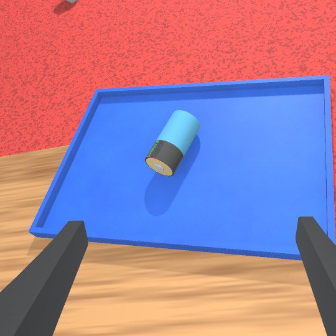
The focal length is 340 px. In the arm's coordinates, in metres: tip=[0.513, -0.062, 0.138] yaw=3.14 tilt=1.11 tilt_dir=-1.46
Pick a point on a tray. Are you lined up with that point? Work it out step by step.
Tray: pixel (219, 178)
Where the gripper would land if it went straight down: (229, 286)
Gap right in the image ≈ -0.002 m
Gap up in the image ≈ 0.083 m
Image right, in the arm's axes = (cos(yaw), sin(yaw)) = (cos(3.14), sin(3.14)) = (-1.000, 0.002)
Image up, in the arm's axes = (-sin(yaw), cos(yaw)) = (-0.002, -1.000)
Move = gap right × image right + gap up × image up = -0.002 × (-1.000, 0.002) + 0.083 × (-0.002, -1.000) = (0.002, -0.083) m
New position = tip + move = (0.513, -0.062) + (0.002, -0.083) = (0.515, -0.145) m
Length of the move = √(0.002² + (-0.083)²) = 0.083 m
Lined up (within 0.02 m)? 0.083 ≥ 0.02, so no
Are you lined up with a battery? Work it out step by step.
Battery: pixel (173, 143)
Where the gripper would land if it went straight down: (229, 286)
Gap right in the image ≈ -0.033 m
Gap up in the image ≈ 0.106 m
Image right, in the arm's axes = (cos(yaw), sin(yaw)) = (cos(3.14), sin(3.14)) = (-1.000, 0.002)
Image up, in the arm's axes = (-sin(yaw), cos(yaw)) = (-0.002, -1.000)
Move = gap right × image right + gap up × image up = -0.033 × (-1.000, 0.002) + 0.106 × (-0.002, -1.000) = (0.033, -0.106) m
New position = tip + move = (0.513, -0.062) + (0.033, -0.106) = (0.546, -0.168) m
Length of the move = √(0.033² + (-0.106)²) = 0.111 m
Lined up (within 0.02 m)? 0.111 ≥ 0.02, so no
